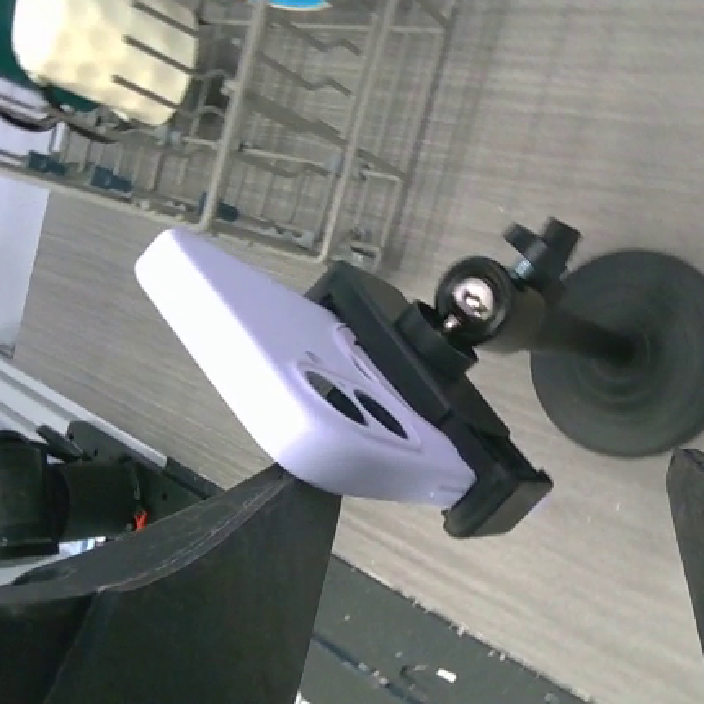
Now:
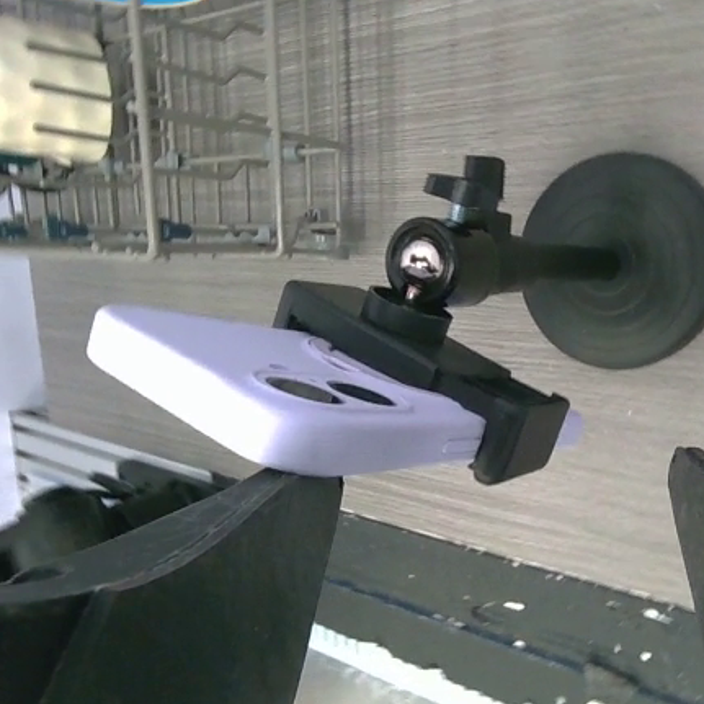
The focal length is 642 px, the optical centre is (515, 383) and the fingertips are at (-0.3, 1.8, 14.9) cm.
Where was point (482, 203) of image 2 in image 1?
[547, 265]
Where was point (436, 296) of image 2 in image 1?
[475, 336]
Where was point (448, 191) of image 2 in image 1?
[524, 246]
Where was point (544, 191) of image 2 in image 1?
[581, 268]
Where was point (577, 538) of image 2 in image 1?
[531, 620]
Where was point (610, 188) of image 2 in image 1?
[645, 283]
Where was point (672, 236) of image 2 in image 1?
[690, 343]
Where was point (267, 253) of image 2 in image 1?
[307, 257]
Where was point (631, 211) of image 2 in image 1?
[658, 309]
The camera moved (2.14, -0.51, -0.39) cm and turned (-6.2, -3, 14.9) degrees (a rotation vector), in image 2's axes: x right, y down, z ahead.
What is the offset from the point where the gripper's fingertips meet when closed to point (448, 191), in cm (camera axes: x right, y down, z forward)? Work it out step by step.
In image 1: (524, 246)
Lens distortion: small
With the camera's turn undone = (524, 246) rotated by (6.2, 3, -14.9) degrees = (512, 170)
Parallax in x = 512 - 448 = 64 px
Pixels from centre = 512 - 515 = -3 px
Depth = (focal length * move right - pixels from centre * move ahead) / parallax = (642 * 2.14 - (-3) * (-0.39)) / 64 = (1373.88 - 1.17) / 64 = 1372.71 / 64 = 21.4 cm
Right of the camera = (x - centre x) * depth / focal length = (448 - 515) * 21.4 / 642 = -2.2 cm
Down from the camera = (y - centre y) * depth / focal length = (191 - 383) * 21.4 / 642 = -6.4 cm
Offset = (right, down, depth) - fingertips = (-2.2, -6.4, 21.4) - (-0.3, 1.8, 14.9) = (-1.9, -8.2, 6.5) cm
Between the fingers? no
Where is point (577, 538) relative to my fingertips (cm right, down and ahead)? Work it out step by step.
In image 1: (531, 620)
Lens distortion: small
With the camera's turn undone = (531, 620) rotated by (6.2, 3, -14.9) degrees = (613, 530)
Parallax in x = 613 - 577 = 36 px
Pixels from centre = 613 - 515 = 98 px
Depth = (focal length * move right - pixels from centre * move ahead) / parallax = (642 * 2.14 - 98 * (-0.39)) / 36 = (1373.88 - (-38.22)) / 36 = 1412.1 / 36 = 39.2 cm
Right of the camera = (x - centre x) * depth / focal length = (577 - 515) * 39.2 / 642 = 3.8 cm
Down from the camera = (y - centre y) * depth / focal length = (538 - 383) * 39.2 / 642 = 9.5 cm
Offset = (right, down, depth) - fingertips = (3.8, 9.5, 39.2) - (-0.3, 1.8, 14.9) = (4.1, 7.7, 24.3) cm
Between the fingers? no
